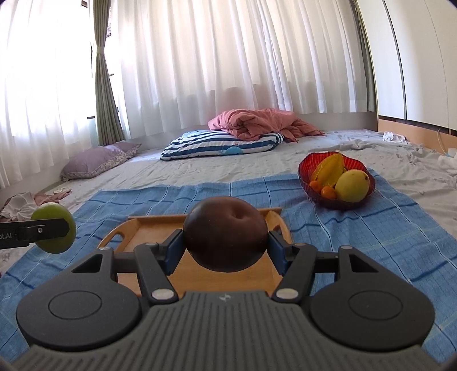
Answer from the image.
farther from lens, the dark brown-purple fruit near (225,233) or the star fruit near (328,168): star fruit
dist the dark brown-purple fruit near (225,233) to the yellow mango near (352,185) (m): 0.41
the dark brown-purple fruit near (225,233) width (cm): 5
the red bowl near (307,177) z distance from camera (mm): 533
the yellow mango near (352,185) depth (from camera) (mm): 414
